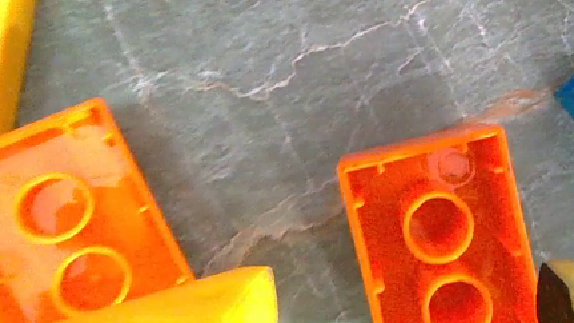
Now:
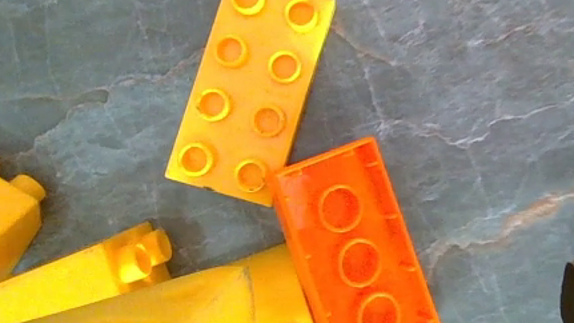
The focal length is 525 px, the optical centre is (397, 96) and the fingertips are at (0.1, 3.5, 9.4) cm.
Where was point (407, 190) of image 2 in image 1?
[187, 169]
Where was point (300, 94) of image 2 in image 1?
out of view
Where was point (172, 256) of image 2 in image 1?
out of view
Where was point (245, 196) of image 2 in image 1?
out of view
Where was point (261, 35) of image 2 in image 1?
out of view
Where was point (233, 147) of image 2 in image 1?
out of view
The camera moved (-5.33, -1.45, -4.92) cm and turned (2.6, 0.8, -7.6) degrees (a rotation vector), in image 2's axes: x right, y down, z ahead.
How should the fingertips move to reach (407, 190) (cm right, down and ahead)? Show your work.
Match in image 1: (187, 169)
Lens distortion: small
With the camera's turn undone = (187, 169) rotated by (-2.6, -0.8, 7.6) degrees = (168, 165)
Disparity in x = 168 - 407 = -239 px
Pixels from centre = 168 - 397 = -229 px
Depth = (focal length * move right - pixels from centre * move ahead) / disparity = (525 * (-5.33) - (-229) * (-4.92)) / (-239) = (-2798.25 - 1126.68) / (-239) = -3924.93 / (-239) = 16.4 cm
Right of the camera = (x - centre x) * depth / focal length = (407 - 397) * 16.4 / 525 = 0.3 cm
Down from the camera = (y - centre y) * depth / focal length = (190 - 96) * 16.4 / 525 = 2.9 cm
From the fingertips = (right, down, depth) - fingertips = (0.3, 2.9, 16.4) - (0.1, 3.5, 9.4) = (0.2, -0.6, 7.0) cm
Between the fingers? no
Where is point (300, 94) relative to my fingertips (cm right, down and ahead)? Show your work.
Match in image 1: out of view, so can't triangulate
Depth by eye: about 15.2 cm
Right of the camera = (x - centre x) * depth / focal length = (300 - 397) * 15.2 / 525 = -2.8 cm
Down from the camera = (y - centre y) * depth / focal length = (94 - 96) * 15.2 / 525 = -0.1 cm
From the fingertips = (right, down, depth) - fingertips = (-2.8, -0.1, 15.2) - (0.1, 3.5, 9.4) = (-2.9, -3.6, 5.8) cm
Between the fingers? no
